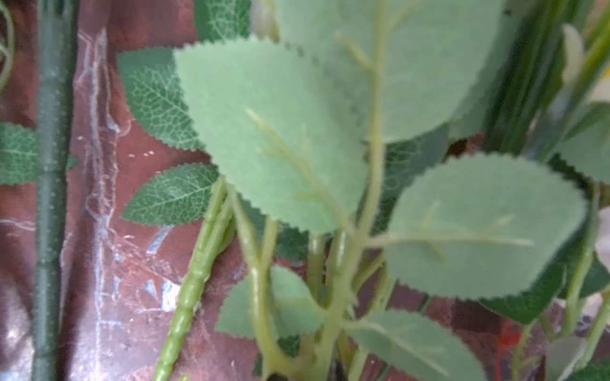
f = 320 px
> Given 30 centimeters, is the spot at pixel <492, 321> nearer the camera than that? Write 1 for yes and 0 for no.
1
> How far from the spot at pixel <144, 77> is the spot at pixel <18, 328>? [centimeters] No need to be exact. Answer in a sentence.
The direct distance between the spot at pixel <18, 328> and the spot at pixel <144, 77> works out to 9 centimeters.
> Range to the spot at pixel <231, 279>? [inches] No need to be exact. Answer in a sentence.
From where the picture was taken, the spot at pixel <231, 279> is about 5 inches away.
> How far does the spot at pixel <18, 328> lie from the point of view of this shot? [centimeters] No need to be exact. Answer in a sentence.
In this image, the depth of the spot at pixel <18, 328> is roughly 11 centimeters.
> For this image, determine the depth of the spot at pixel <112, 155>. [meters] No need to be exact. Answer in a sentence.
From the lens, the spot at pixel <112, 155> is about 0.11 meters away.
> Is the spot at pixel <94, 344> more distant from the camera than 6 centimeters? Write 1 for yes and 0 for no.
1
